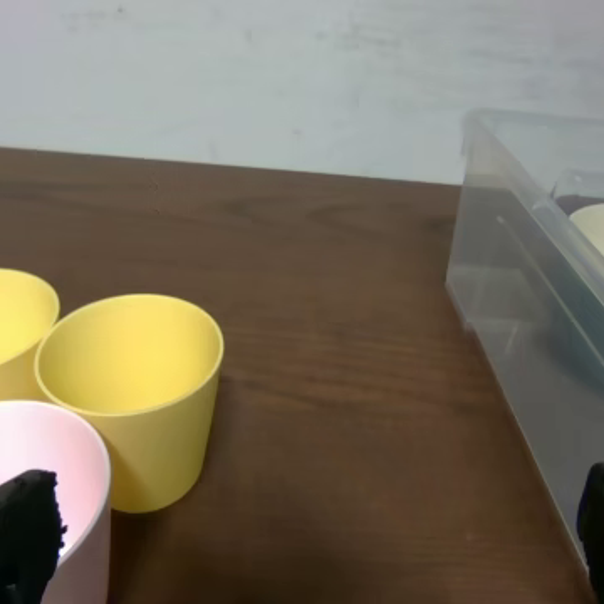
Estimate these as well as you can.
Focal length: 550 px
Query: Looking down the gripper's axis, how far ahead of the tips is the yellow cup @ column 131, row 353?
Result: approximately 6.5 inches
Query: What lateral offset separates the yellow cup @ column 131, row 353 from the gripper's fingertips?
Result: left by 3.5 inches
